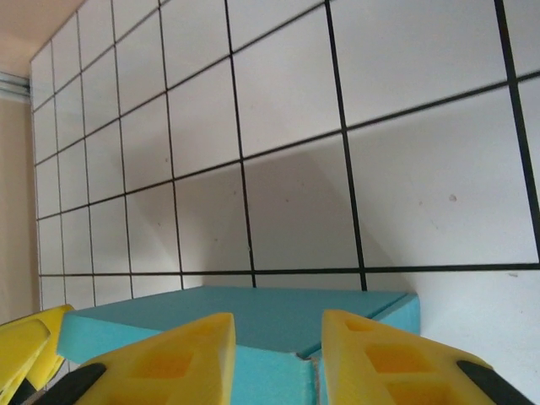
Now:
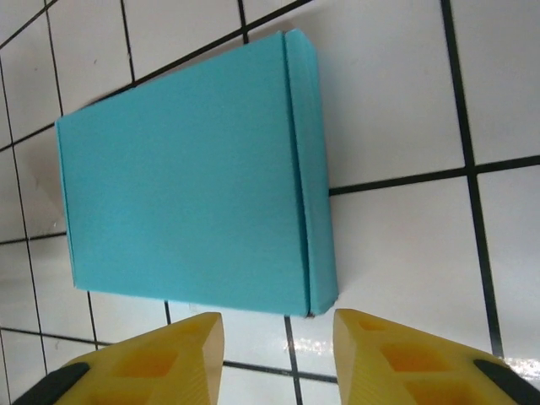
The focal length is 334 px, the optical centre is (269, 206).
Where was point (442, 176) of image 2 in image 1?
out of view
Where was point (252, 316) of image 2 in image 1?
out of view
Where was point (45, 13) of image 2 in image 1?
[172, 184]
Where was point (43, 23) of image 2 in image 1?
[170, 190]
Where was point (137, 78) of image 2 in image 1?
[256, 267]
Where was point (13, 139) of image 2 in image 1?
[132, 269]
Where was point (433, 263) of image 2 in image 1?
out of view
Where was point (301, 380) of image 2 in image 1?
out of view
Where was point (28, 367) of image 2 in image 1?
out of view
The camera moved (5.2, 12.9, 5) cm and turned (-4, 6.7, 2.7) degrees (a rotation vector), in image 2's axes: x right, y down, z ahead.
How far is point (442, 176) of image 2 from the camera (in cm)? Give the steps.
Match in image 1: out of view, so can't triangulate
Depth by eye ≈ 14.4 cm
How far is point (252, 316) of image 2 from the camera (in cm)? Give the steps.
Match in image 1: out of view, so can't triangulate
Depth by eye ≈ 20.1 cm
